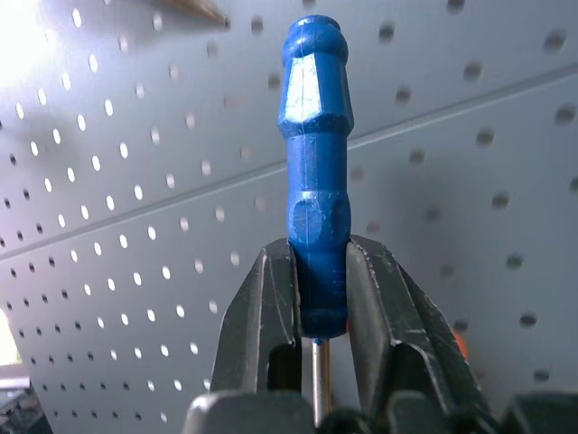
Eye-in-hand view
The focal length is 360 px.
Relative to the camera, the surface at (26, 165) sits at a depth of 22.9 cm.
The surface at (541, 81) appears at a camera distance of 12.5 cm.
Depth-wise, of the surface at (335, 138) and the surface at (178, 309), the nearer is the surface at (335, 138).
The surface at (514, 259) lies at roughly 14.3 cm from the camera.
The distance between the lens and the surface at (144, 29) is 17.7 cm.
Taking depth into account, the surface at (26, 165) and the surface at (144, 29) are 12.7 cm apart.
